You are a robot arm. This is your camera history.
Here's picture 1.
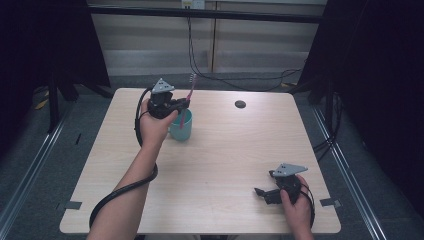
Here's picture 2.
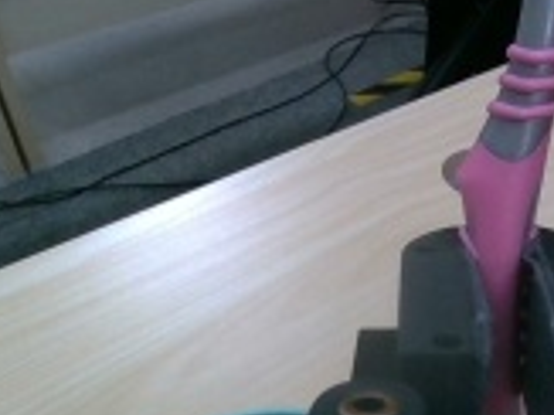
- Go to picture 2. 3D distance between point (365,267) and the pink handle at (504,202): 11.2 inches
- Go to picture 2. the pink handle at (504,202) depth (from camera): 3.8 inches
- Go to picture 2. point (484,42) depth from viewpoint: 60.4 inches
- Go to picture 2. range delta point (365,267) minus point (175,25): -68.4 inches
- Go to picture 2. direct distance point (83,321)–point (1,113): 50.3 inches
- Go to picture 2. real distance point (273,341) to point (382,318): 2.1 inches
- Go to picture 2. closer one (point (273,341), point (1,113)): point (273,341)
